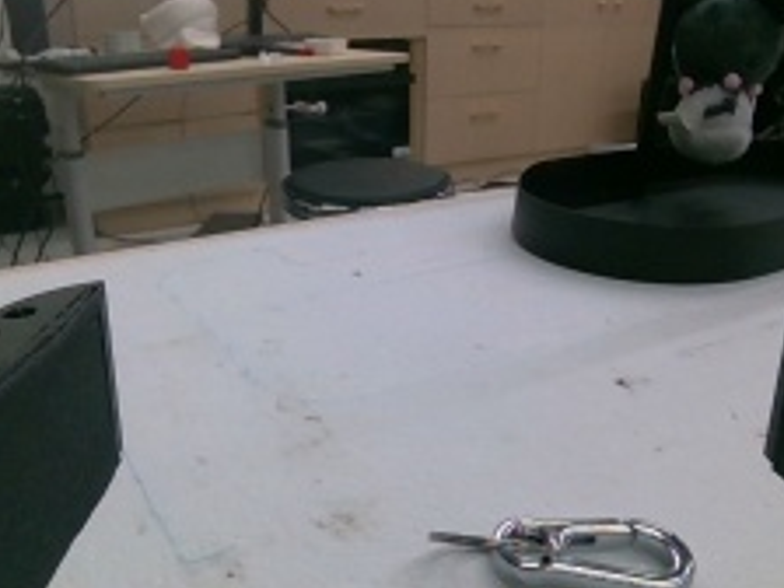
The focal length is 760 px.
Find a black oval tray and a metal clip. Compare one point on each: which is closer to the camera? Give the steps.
Black oval tray: pixel (649, 239), depth ≈ 36.8 cm
Metal clip: pixel (540, 547), depth ≈ 18.9 cm
Depths: 18.9 < 36.8
Closer to the camera: metal clip
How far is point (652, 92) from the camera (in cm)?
51.3
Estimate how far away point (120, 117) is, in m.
2.415
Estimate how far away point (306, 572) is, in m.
0.190
